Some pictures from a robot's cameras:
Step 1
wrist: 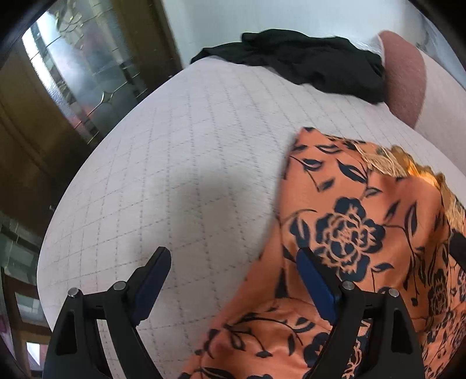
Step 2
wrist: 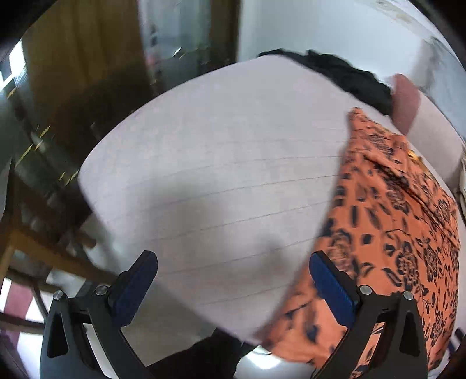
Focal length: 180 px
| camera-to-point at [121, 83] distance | 41 cm |
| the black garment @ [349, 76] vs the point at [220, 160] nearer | the point at [220, 160] |
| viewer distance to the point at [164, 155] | 22 cm |
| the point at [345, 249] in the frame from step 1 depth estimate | 11 cm |
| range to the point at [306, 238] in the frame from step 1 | 12 cm |
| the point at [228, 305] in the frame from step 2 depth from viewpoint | 13 cm |
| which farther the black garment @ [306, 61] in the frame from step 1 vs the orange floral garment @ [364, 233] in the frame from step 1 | the black garment |
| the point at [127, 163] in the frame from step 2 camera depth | 21 cm |
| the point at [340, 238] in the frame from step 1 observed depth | 12 cm |
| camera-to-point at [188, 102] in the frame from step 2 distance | 29 cm |
